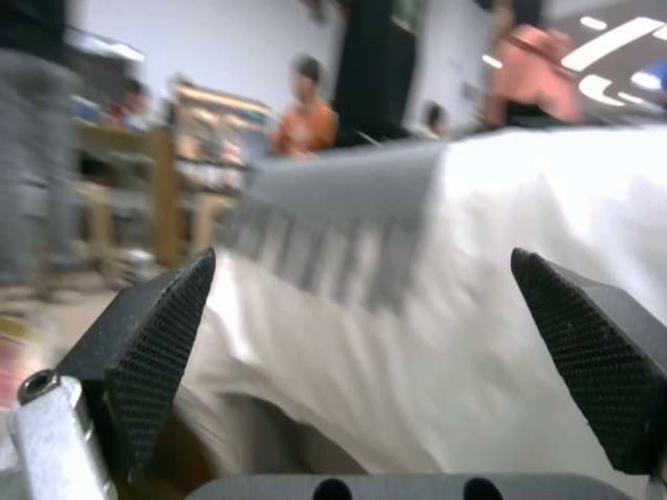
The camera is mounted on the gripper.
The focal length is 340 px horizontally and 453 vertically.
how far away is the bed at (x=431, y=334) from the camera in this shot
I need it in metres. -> 0.347 m
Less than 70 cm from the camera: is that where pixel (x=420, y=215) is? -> yes
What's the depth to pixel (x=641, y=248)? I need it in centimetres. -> 24.0 cm
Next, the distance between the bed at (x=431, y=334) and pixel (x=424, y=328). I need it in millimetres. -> 9 mm
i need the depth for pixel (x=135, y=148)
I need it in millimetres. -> 2321 mm
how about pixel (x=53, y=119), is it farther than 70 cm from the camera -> yes
